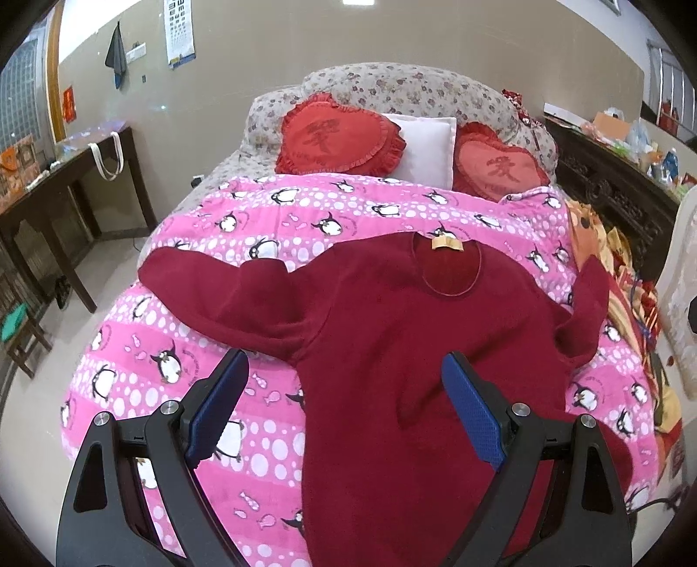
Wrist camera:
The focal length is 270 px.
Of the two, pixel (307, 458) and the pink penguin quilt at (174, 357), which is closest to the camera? pixel (307, 458)
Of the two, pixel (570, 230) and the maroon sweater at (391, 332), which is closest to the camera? maroon sweater at (391, 332)
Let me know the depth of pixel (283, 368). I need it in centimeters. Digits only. 30.1
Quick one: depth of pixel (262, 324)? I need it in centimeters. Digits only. 31.3
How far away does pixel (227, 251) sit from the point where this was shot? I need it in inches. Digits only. 16.4
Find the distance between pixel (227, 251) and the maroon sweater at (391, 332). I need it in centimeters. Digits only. 29.3
